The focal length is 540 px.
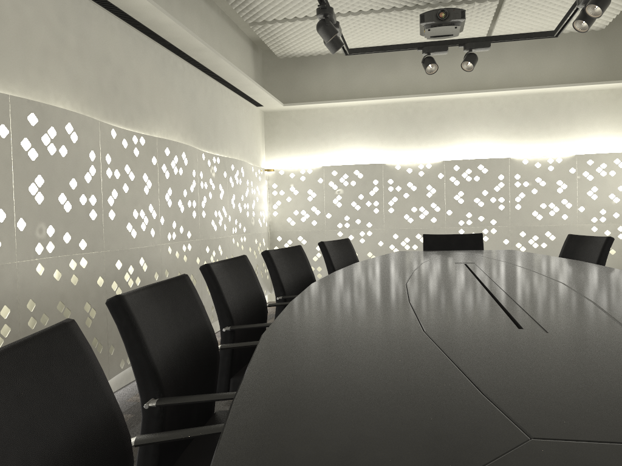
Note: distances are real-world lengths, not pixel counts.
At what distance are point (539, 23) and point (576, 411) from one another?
4.68 meters

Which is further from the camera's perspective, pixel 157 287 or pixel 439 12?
pixel 439 12

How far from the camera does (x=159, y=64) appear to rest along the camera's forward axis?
11.3 ft

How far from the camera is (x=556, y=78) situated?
5130mm

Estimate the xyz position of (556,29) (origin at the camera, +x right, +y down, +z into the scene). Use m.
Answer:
(1.61, -1.34, 3.54)

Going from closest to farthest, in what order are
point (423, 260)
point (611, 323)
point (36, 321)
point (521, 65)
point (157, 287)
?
point (611, 323)
point (157, 287)
point (36, 321)
point (423, 260)
point (521, 65)

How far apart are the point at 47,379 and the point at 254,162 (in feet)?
15.5

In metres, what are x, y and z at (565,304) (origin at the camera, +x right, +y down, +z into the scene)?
(0.67, 0.19, 1.42)

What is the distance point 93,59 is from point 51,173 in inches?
29.7

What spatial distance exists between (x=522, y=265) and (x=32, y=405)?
7.25 ft

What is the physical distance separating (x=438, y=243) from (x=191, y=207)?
1750 mm

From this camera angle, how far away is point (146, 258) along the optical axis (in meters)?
3.07

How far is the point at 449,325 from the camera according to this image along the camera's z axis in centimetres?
120

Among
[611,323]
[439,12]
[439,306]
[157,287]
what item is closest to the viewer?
[611,323]

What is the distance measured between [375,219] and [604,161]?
215 cm

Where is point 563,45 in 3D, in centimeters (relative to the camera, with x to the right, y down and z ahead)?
(239, -178, 511)

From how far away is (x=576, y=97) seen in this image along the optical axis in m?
5.10

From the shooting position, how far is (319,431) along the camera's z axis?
0.63 metres

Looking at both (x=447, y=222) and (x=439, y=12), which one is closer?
(x=439, y=12)

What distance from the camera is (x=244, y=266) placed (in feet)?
7.05

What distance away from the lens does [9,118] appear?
209 cm

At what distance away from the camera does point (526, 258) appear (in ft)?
9.26

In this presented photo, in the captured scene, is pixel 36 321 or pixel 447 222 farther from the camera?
pixel 447 222
